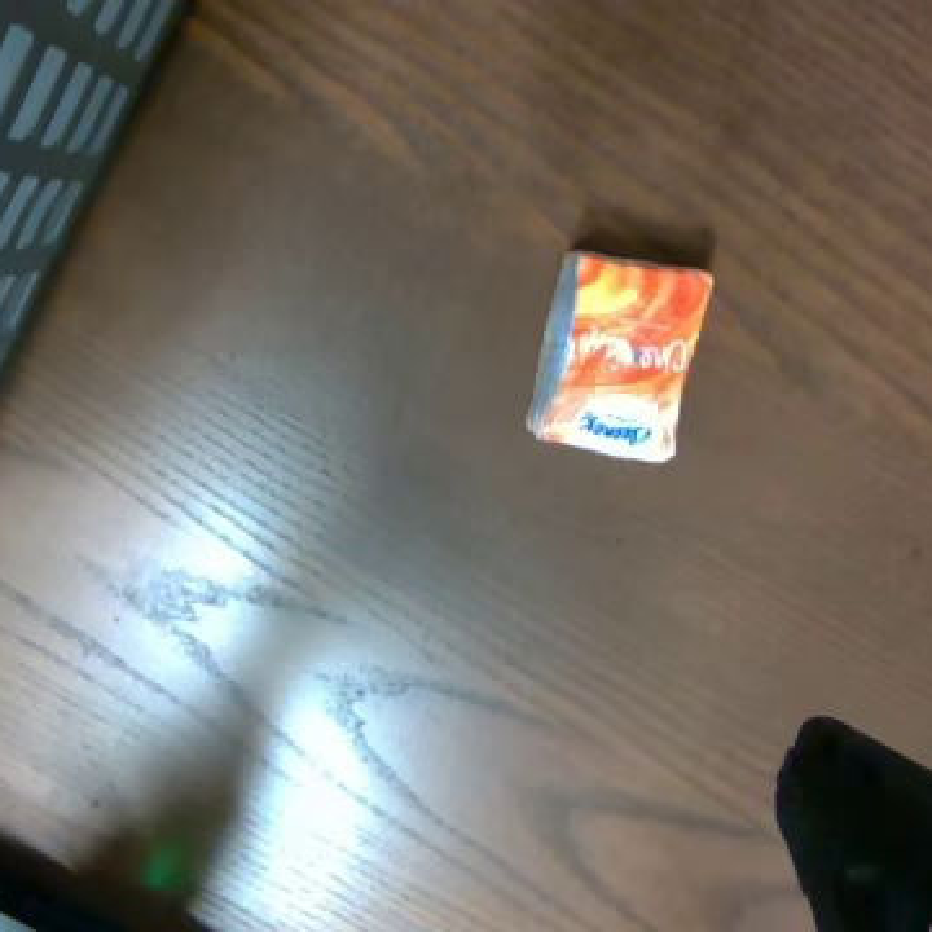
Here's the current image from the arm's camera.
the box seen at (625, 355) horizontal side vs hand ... right
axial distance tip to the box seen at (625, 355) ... 23.4 cm
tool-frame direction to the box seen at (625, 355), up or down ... down
